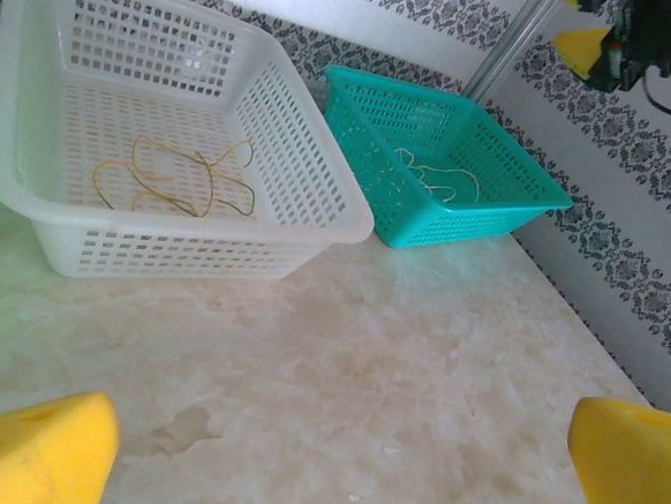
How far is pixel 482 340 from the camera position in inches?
20.31

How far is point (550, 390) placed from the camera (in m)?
0.513

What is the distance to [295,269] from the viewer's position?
45.1cm

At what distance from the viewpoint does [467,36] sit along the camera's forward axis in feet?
2.514

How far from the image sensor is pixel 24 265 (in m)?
0.324

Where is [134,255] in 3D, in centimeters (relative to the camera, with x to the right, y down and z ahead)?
(-13.9, 0.2, 31.4)

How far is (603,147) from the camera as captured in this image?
0.701m

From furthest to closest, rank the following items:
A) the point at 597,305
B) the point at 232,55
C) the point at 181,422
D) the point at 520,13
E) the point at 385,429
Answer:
1. the point at 520,13
2. the point at 597,305
3. the point at 232,55
4. the point at 385,429
5. the point at 181,422

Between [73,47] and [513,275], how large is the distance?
0.613 m

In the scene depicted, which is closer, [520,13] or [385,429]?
[385,429]

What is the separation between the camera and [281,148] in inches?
18.94

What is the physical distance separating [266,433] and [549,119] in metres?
0.704

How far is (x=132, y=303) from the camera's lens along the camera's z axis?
344 mm

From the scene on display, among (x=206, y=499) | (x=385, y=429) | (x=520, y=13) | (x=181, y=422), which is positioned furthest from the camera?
(x=520, y=13)

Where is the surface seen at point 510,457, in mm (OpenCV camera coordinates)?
(162, 191, 416)

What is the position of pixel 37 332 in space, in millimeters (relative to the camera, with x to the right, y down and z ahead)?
(-197, 53, 298)

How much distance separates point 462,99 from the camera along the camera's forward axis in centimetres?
75.6

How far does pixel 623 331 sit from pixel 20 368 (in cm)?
75.8

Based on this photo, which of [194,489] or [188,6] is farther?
[188,6]

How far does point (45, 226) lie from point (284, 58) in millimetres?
342

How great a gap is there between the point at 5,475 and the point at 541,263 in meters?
0.828

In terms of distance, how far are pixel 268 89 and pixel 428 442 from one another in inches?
15.95

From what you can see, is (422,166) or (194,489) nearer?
(194,489)
